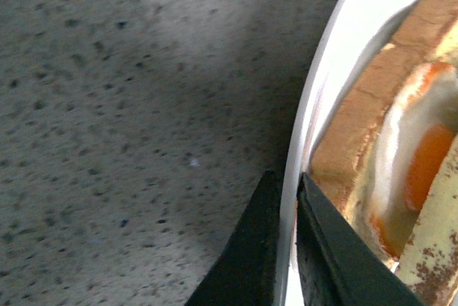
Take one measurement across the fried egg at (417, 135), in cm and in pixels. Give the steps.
Physical span ≈ 7.2 cm
Edge pixels: (371, 229), (452, 66)
Span in pixels = √((452 - 371)² + (229 - 66)²) = 182 px
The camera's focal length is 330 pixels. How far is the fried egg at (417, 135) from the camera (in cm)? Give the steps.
Depth = focal length · physical span / span in pixels = 330 · 7.2 / 182 = 13.1 cm
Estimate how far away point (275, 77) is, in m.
0.12
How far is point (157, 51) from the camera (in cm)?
8.7
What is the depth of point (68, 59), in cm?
7.3
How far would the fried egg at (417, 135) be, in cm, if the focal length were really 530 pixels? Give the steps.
Depth = focal length · physical span / span in pixels = 530 · 7.2 / 182 = 21.0 cm
